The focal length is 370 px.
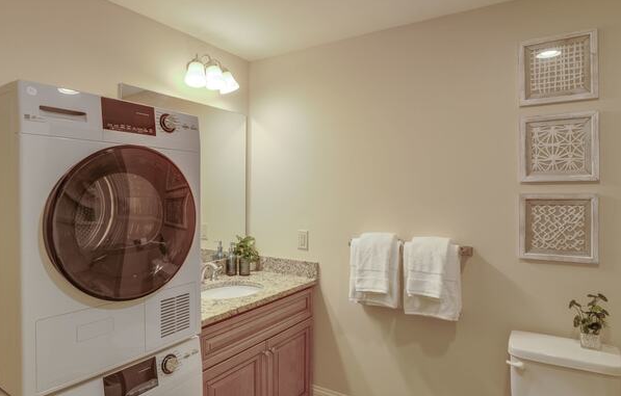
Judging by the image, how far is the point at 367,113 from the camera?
228 cm

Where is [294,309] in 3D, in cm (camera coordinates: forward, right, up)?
(230, -10, -68)

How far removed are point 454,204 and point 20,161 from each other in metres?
1.86

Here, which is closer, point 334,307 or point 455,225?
point 455,225

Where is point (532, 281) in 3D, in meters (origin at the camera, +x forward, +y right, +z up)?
(1.84, 1.09, -0.41)

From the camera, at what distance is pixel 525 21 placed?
1.84 m

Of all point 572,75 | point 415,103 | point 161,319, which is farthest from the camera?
point 415,103

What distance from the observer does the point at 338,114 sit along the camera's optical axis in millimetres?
2372

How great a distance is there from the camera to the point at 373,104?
7.39 ft

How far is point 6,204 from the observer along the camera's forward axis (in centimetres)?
110

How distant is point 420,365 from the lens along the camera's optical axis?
212 cm

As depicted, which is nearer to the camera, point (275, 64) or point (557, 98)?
point (557, 98)

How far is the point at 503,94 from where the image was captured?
1.89 metres

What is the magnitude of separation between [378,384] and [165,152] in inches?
71.4

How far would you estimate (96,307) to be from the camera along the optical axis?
3.91 ft

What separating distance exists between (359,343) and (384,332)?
19 cm

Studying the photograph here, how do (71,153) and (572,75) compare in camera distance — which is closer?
(71,153)

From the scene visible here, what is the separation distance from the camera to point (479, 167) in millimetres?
1961

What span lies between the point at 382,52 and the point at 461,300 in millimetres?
1477

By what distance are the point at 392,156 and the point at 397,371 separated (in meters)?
1.26

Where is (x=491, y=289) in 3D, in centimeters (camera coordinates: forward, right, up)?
(193, 93, -47)

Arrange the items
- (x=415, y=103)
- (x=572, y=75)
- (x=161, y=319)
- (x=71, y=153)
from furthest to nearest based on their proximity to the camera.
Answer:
1. (x=415, y=103)
2. (x=572, y=75)
3. (x=161, y=319)
4. (x=71, y=153)

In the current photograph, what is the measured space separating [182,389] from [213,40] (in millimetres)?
1957
